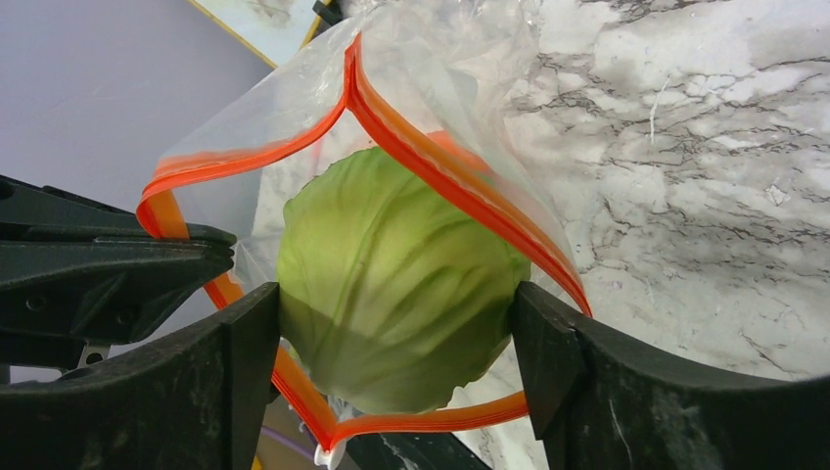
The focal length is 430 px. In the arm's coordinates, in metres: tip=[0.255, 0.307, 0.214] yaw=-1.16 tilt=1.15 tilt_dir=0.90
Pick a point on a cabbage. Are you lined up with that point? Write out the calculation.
Cabbage: pixel (398, 274)
Where the gripper would land if lowered vertically: (398, 290)
Offset right in the picture ≈ 0.022 m
Offset up in the picture ≈ 0.007 m
Picture right, in the arm's axes = (cos(yaw), sin(yaw)) = (cos(-1.16), sin(-1.16)) = (0.399, -0.917)
Picture up, in the arm's axes = (-sin(yaw), cos(yaw)) = (0.917, 0.399)
Move = offset right × picture right + offset up × picture up = 0.022 × (0.399, -0.917) + 0.007 × (0.917, 0.399) = (0.015, -0.017) m
New position = tip + move = (0.255, 0.307) + (0.015, -0.017) = (0.270, 0.290) m
Distance to move = √(0.015² + (-0.017)²) = 0.023 m
Lined up (within 0.02 m)? 0.023 ≥ 0.02, so no
